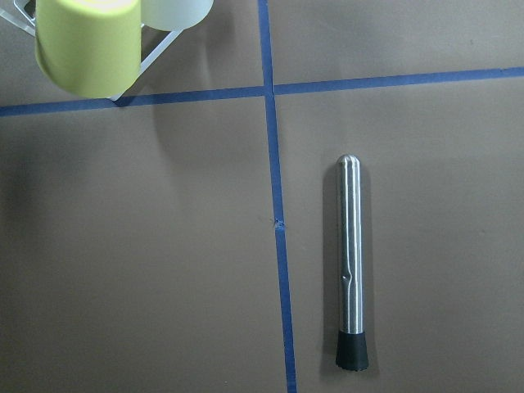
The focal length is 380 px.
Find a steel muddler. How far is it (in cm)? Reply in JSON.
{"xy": [350, 262], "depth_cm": 37.3}
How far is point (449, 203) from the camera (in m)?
0.385
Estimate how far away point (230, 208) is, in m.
0.383
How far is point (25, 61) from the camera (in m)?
0.373
